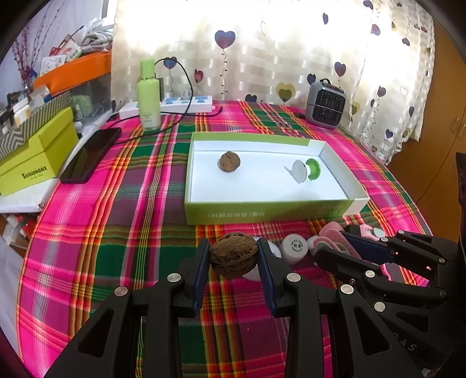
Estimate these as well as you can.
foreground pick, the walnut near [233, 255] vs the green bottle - The walnut
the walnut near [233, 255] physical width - 1.2 inches
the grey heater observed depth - 15.2 inches
